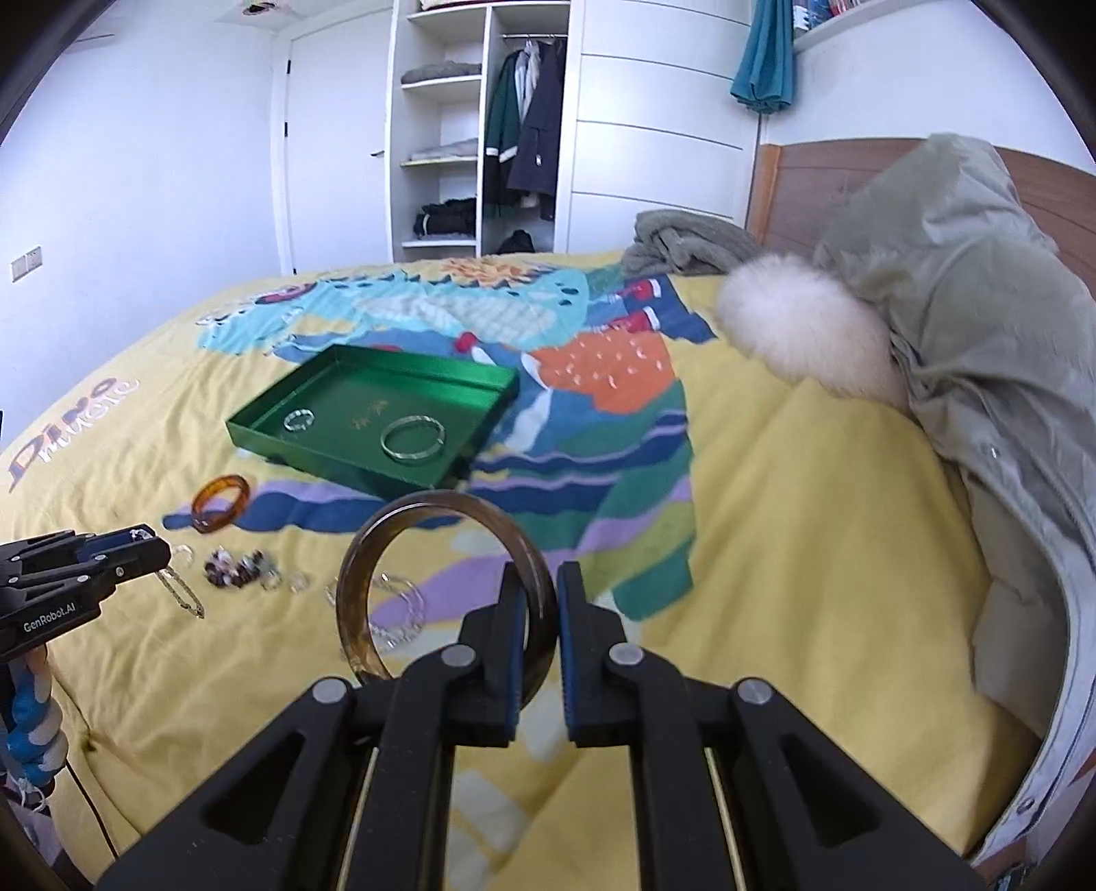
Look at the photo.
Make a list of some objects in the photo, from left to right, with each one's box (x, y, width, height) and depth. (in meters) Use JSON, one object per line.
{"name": "green tray", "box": [227, 345, 292, 153], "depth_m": 0.457}
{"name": "silver bangle", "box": [283, 408, 31, 24], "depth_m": 0.451}
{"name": "silver bangle", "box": [325, 572, 102, 80], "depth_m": 0.255}
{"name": "gray folded blanket", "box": [409, 137, 71, 23], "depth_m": 1.371}
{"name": "gray jacket", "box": [508, 41, 58, 180], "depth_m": 1.320}
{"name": "gray folded blanket", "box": [622, 209, 140, 69], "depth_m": 0.738}
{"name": "white fluffy pillow", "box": [716, 255, 192, 157], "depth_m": 0.351}

